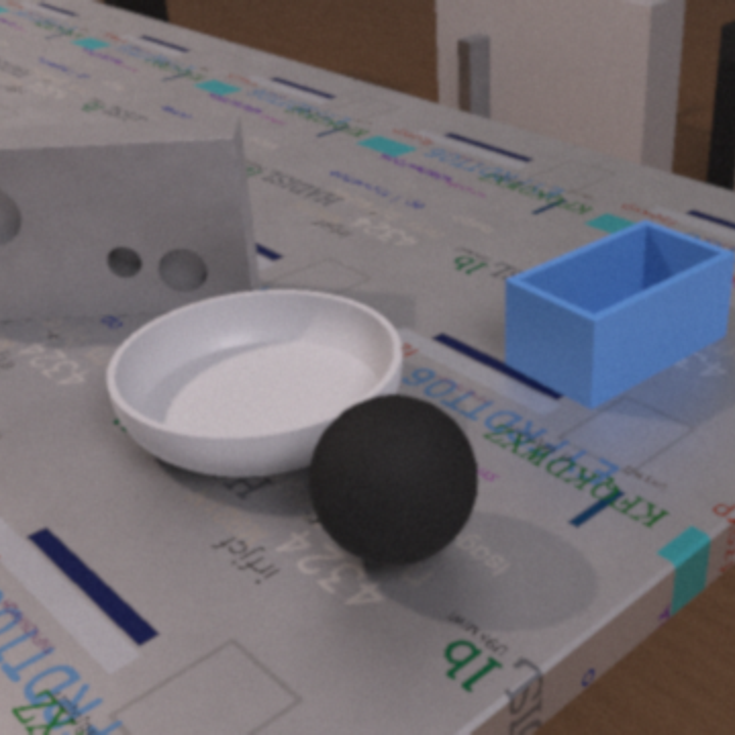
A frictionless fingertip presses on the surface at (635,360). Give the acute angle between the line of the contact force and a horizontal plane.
0 degrees
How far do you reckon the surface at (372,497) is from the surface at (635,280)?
27 centimeters
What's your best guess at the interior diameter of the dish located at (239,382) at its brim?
13 centimeters
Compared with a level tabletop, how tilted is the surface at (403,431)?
23 degrees
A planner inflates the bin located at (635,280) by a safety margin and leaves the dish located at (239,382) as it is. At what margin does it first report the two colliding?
6 centimeters
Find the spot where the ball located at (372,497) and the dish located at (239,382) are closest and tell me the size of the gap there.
2 centimeters
